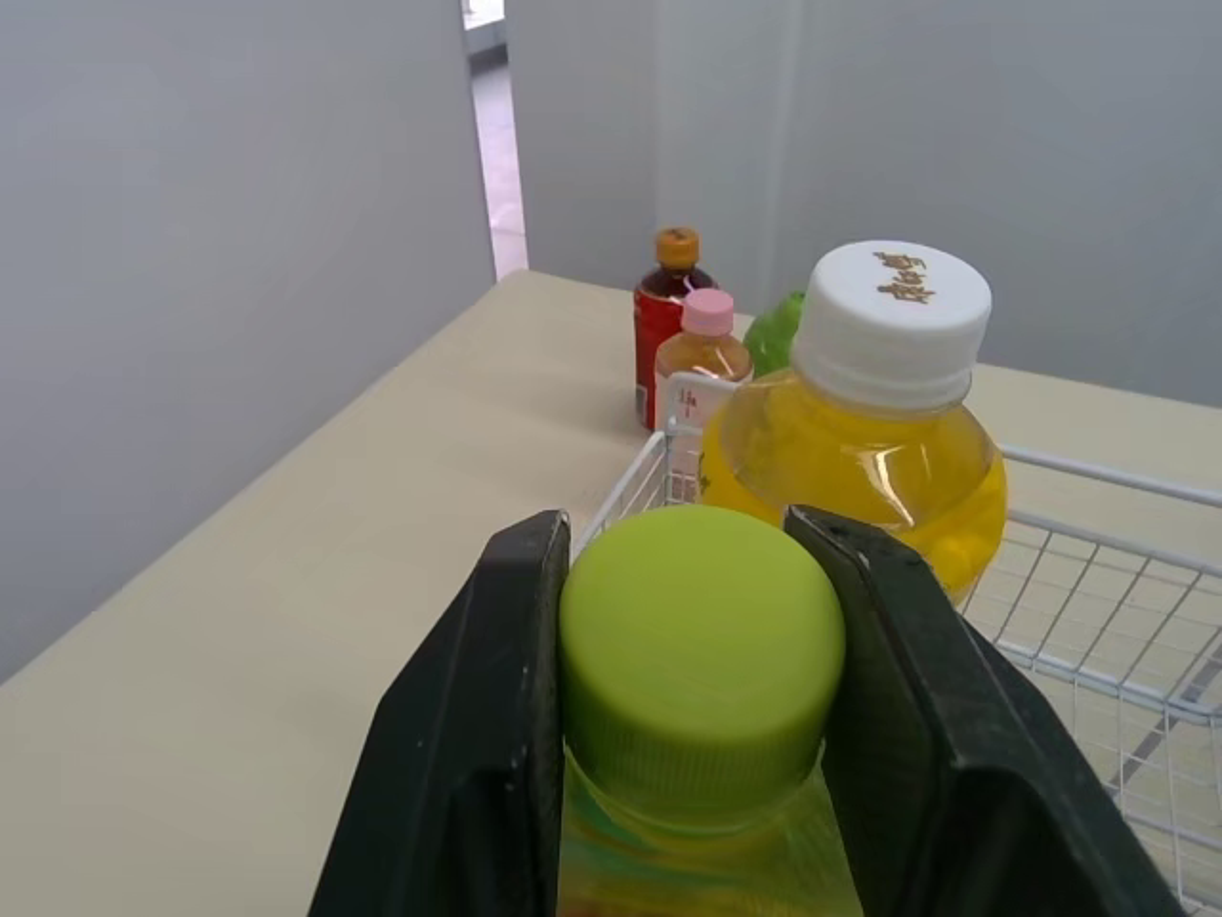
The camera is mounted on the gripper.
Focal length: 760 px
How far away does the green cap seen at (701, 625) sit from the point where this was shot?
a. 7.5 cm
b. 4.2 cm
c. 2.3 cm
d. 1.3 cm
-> a
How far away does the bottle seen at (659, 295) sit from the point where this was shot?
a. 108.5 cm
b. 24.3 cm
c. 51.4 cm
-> c
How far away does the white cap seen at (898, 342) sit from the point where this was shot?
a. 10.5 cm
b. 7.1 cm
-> a
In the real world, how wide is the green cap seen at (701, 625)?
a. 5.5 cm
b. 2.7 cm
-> b
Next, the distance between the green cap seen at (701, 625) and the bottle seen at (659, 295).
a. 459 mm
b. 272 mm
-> a
